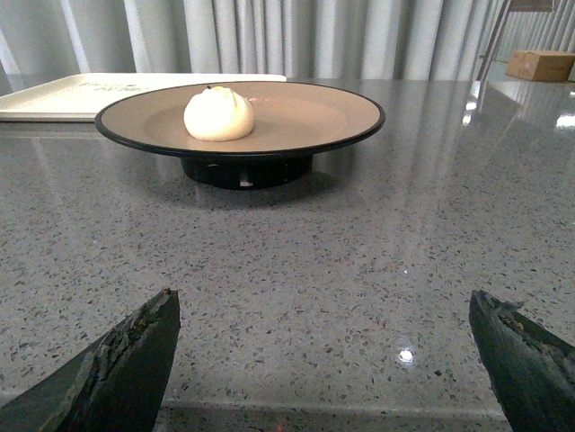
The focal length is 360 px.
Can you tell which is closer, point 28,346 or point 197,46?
point 28,346

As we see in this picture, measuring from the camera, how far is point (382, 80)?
666 mm

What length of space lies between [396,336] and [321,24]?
0.66 meters

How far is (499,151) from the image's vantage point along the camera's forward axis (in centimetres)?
34.6

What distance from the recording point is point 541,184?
283 millimetres

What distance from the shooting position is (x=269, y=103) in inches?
14.48

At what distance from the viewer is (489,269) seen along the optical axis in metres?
0.19

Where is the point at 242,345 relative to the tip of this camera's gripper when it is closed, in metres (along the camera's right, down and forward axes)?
(-0.027, 0.030, 0.049)

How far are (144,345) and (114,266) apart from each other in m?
0.13

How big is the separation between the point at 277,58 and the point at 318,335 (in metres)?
0.64

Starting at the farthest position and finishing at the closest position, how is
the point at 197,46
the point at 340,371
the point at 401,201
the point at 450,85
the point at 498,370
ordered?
the point at 197,46
the point at 450,85
the point at 401,201
the point at 340,371
the point at 498,370

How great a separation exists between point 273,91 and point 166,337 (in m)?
0.33

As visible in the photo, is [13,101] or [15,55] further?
[15,55]

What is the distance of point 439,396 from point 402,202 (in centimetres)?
15.1

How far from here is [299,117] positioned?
1.142 feet

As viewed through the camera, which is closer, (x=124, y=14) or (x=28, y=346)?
(x=28, y=346)

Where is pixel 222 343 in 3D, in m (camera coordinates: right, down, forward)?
(-0.028, 0.052, 0.150)

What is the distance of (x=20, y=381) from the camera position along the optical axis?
0.444ft

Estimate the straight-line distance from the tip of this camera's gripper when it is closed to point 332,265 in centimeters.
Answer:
9.6

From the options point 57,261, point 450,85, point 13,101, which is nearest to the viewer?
point 57,261

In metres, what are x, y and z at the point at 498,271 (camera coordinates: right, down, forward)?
(0.112, 0.027, 0.190)

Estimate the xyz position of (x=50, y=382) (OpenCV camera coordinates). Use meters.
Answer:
(-0.043, 0.029, 0.064)

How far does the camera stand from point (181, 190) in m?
0.27

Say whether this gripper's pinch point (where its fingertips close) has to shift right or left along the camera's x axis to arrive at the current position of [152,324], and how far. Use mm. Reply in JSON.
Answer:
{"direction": "left", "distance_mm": 39}

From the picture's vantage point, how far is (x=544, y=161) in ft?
1.06

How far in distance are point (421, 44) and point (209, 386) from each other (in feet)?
2.36

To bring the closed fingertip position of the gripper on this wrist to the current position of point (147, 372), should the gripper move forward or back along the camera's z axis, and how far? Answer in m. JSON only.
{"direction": "back", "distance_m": 0.019}
